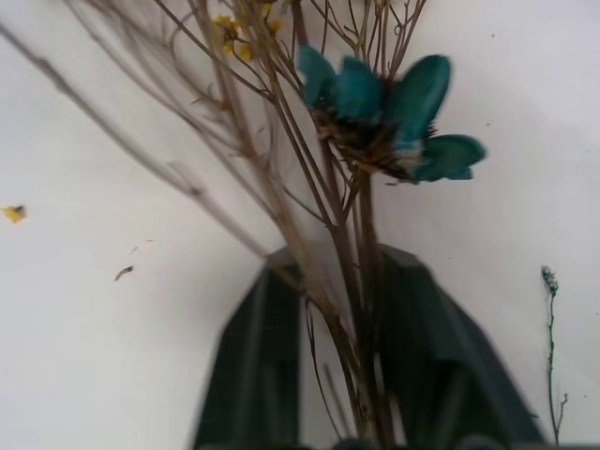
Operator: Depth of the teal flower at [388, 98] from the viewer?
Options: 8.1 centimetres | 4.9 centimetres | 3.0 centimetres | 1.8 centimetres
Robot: 8.1 centimetres
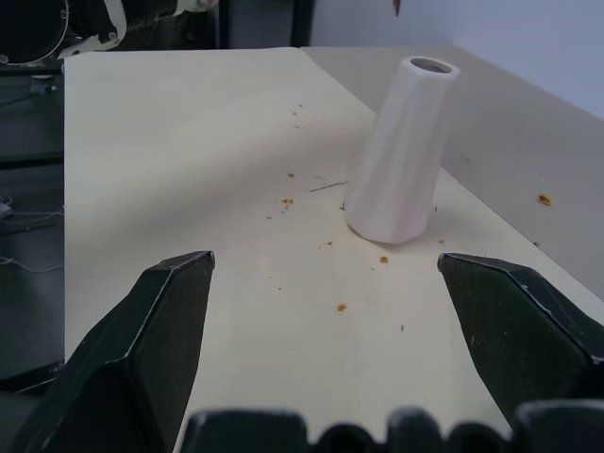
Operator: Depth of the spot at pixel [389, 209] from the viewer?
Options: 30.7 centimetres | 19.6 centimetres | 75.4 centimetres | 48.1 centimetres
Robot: 30.7 centimetres
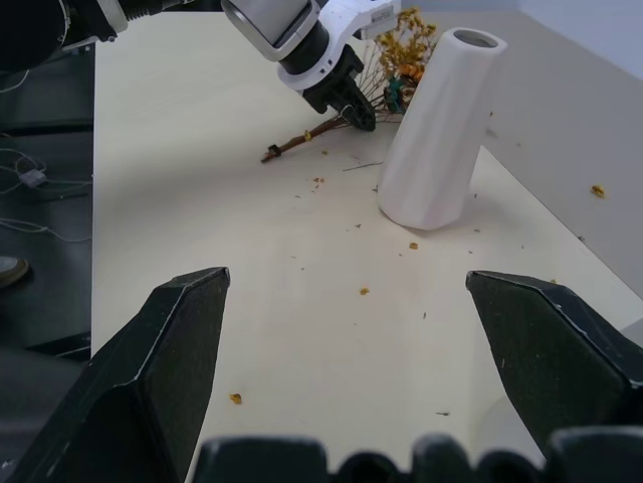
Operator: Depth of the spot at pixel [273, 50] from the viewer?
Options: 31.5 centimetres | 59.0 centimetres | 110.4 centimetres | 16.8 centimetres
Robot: 31.5 centimetres
